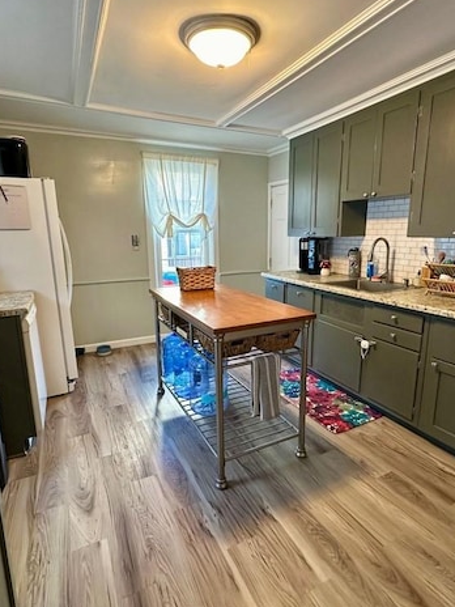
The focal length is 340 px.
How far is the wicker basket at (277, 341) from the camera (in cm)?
203.1
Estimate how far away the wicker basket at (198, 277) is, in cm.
276.0
